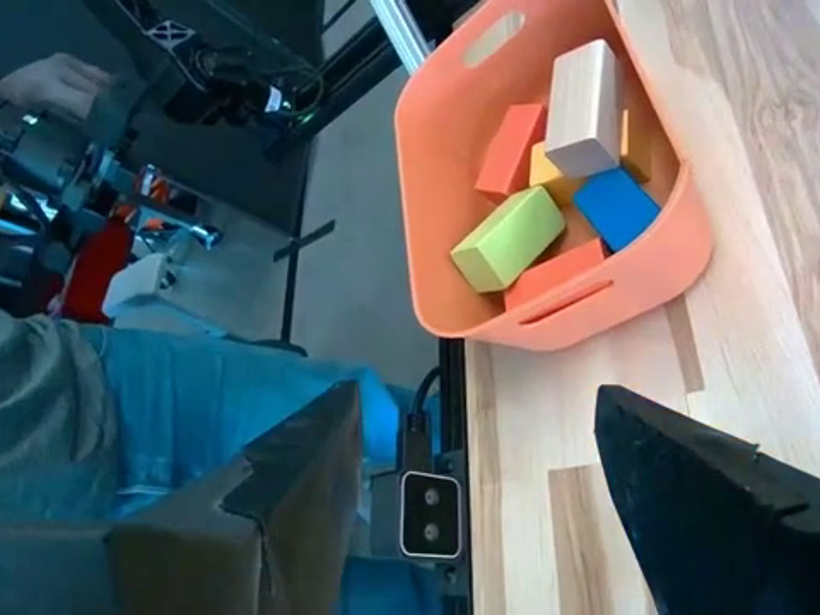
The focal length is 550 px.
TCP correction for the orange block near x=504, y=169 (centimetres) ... 3 right, then 2 up
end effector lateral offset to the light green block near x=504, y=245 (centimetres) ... 3 right
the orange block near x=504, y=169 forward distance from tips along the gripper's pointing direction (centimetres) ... 26
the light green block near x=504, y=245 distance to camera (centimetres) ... 30
